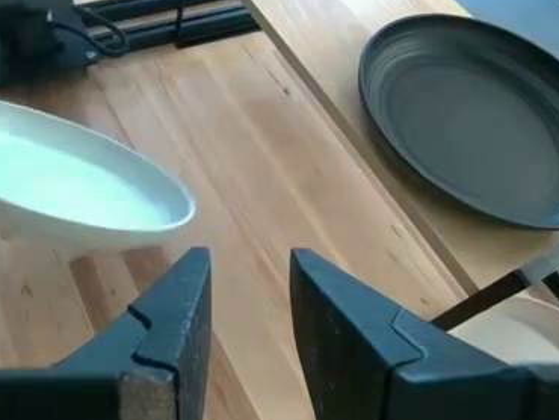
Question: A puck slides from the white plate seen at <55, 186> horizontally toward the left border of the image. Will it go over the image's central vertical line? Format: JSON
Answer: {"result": "no"}

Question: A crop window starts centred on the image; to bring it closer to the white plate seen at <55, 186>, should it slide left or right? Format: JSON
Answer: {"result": "left"}

